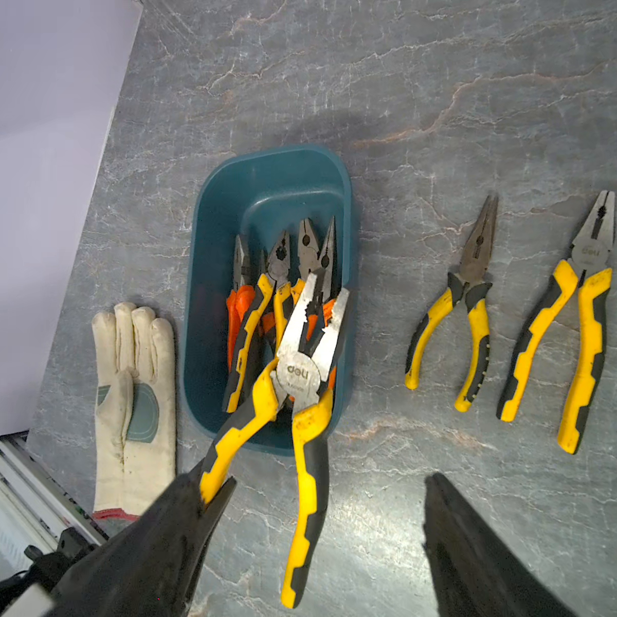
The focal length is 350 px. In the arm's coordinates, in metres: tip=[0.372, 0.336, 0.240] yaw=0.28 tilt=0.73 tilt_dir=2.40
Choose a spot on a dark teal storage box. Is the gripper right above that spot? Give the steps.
Dark teal storage box: pixel (202, 214)
Where the gripper would land: (419, 400)
Offset right in the picture: about -0.191 m
Offset up in the picture: about 0.163 m
Picture right, in the arm's axes = (cos(yaw), sin(yaw)) = (cos(0.28), sin(0.28)) = (0.961, 0.276)
Picture up, in the arm's axes = (-sin(yaw), cos(yaw)) = (-0.276, 0.961)
Move = offset right * picture right + offset up * picture up = -0.191 * (0.961, 0.276) + 0.163 * (-0.276, 0.961) = (-0.229, 0.104) m
New position = tip + move = (0.372, 0.336) + (-0.229, 0.104) = (0.143, 0.440) m
Length of the move = sqrt((-0.229)^2 + 0.104^2) = 0.252 m
Lined up (within 0.02 m)? 0.252 >= 0.02, so no
